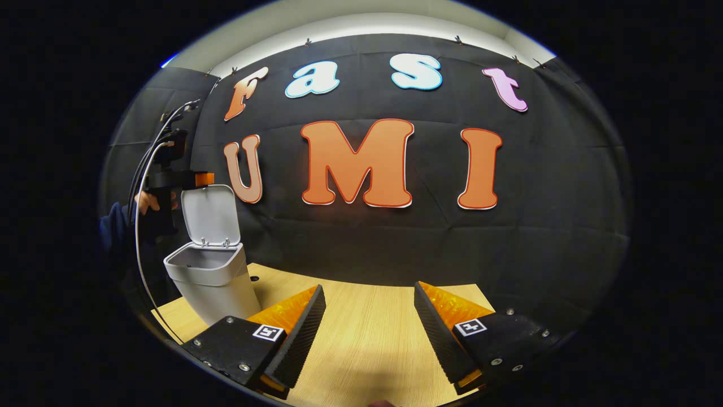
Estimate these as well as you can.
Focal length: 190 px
Range to the wooden desktop at <361, 339>?
37.3 centimeters

Say which is nearer to the lens: the point at <455, 258> or the point at <216, 200>.
the point at <216, 200>

How far from the wooden desktop at <361, 339> is the point at <216, 200>?
60.1 centimeters

Check whether the distance from the camera to the point at <365, 243> is below 100 centimeters.
yes

the camera and the point at <479, 297> less than 32 centimeters apart?
no

